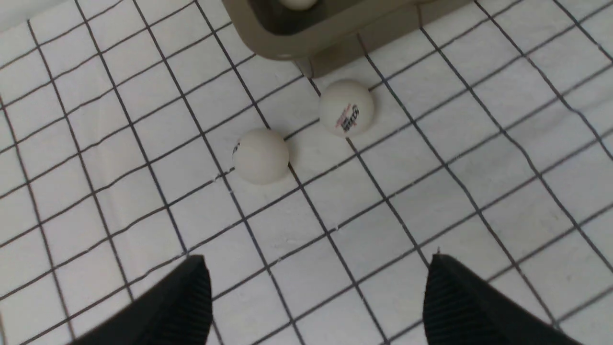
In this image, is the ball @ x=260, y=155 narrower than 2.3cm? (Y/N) N
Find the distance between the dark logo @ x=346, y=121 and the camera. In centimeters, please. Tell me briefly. 30.3cm, roughly.
